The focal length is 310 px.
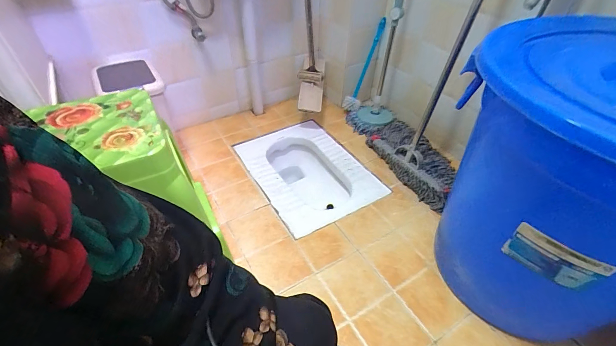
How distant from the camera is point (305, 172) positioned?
1359 millimetres

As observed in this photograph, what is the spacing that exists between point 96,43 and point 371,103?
43.25 inches

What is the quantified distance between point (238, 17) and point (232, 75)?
0.815ft

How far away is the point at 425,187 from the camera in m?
1.056

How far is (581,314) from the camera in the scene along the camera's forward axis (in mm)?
640

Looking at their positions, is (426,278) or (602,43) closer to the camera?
(602,43)

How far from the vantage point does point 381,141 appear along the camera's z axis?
1.241 metres

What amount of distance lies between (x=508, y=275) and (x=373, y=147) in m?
0.667

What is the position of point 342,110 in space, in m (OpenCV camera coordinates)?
(0.165, -0.299, 1.458)

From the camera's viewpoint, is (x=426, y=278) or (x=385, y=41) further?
(x=385, y=41)

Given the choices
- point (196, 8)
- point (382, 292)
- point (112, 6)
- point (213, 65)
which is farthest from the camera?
point (213, 65)

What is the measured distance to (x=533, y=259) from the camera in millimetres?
562

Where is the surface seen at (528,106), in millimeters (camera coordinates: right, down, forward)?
(378, -114, 527)

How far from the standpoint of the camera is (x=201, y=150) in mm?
1217

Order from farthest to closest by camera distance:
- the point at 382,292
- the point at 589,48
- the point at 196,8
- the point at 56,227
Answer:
the point at 196,8
the point at 382,292
the point at 589,48
the point at 56,227

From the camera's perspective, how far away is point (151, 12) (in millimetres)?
1019

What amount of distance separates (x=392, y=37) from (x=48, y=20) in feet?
4.001

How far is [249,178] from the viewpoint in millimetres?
1115

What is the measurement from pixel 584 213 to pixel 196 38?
120.7 cm

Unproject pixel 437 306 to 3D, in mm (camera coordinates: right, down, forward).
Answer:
(337, 348, 800)

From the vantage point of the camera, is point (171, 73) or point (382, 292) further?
point (171, 73)

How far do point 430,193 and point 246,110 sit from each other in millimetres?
855

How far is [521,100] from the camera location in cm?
53.6
